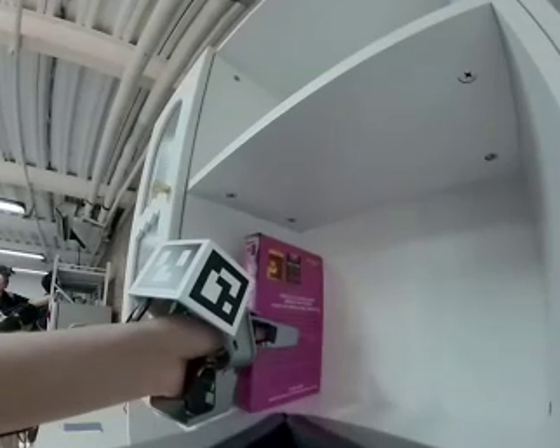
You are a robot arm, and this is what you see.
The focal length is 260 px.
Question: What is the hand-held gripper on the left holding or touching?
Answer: A magenta box or book

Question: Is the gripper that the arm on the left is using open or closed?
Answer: It appears to be closed around an object.

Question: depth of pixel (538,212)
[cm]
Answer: Roughly 20.7 cm from the viewpoint.

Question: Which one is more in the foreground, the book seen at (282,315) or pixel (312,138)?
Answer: Going with pixel (312,138).

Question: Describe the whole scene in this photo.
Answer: An arm reaches in from the left with a hand-held gripper, which has a cube with black-and-white markers on it, towards an upright magenta box or book inside a white cabinet. The cabinet has a shelf above and an open door on the left. Behind it is a workshop-like room with exposed ceiling beams and pipes, and a person is partly visible at the far left.

